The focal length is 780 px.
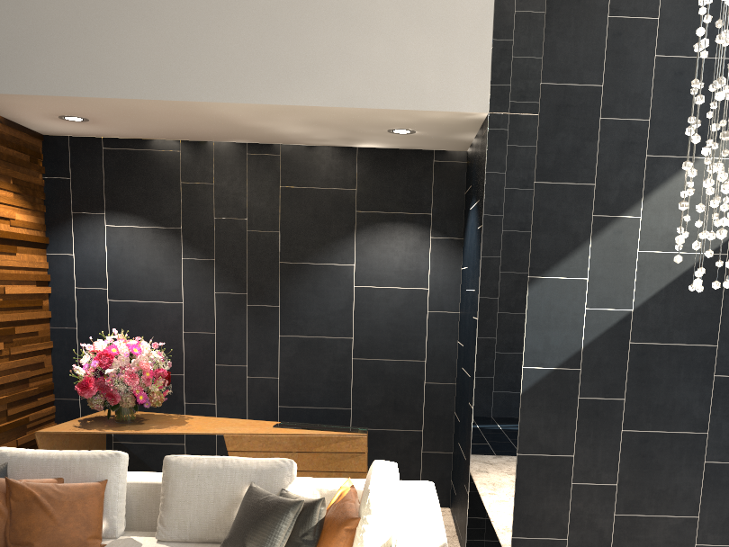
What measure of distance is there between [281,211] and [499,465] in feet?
8.61

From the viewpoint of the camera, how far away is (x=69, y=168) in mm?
6244

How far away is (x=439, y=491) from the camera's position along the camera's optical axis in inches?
240

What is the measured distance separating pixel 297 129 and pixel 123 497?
2.77m

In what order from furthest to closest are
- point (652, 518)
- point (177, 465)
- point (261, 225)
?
point (261, 225) > point (652, 518) > point (177, 465)

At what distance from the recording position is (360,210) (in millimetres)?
6162

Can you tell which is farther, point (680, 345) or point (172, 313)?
point (172, 313)

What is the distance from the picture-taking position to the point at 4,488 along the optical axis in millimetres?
3743

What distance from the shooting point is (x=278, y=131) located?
5.72 meters

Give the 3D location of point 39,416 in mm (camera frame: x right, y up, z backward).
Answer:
(-2475, -1081, -5925)

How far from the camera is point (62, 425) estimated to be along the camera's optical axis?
5.41m

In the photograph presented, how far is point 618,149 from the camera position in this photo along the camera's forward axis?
4.82 metres

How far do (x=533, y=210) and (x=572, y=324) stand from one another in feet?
2.41

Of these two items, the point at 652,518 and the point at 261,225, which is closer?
the point at 652,518

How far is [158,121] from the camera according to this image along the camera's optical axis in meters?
5.57

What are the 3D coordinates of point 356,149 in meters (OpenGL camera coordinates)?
(-0.05, 0.90, -6.17)

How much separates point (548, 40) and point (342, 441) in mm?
2823

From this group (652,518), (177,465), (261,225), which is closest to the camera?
(177,465)

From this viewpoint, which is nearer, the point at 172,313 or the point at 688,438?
the point at 688,438

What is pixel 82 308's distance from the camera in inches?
245

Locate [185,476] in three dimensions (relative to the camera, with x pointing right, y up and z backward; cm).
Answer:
(-93, -105, -396)

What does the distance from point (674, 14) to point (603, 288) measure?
5.23 ft

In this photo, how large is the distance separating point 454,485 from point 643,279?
216 cm
